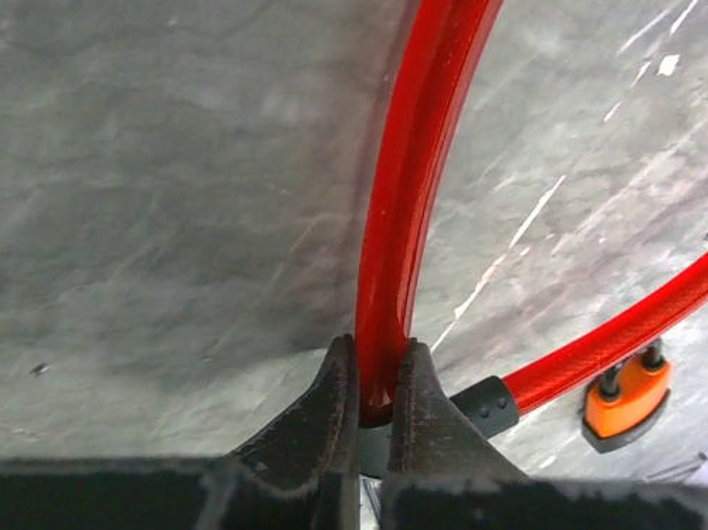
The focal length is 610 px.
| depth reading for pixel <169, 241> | 11 cm |
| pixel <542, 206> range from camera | 16 cm |
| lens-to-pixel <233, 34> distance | 9 cm |
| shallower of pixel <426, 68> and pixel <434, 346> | pixel <426, 68> |
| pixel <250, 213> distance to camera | 12 cm |
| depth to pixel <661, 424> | 43 cm |
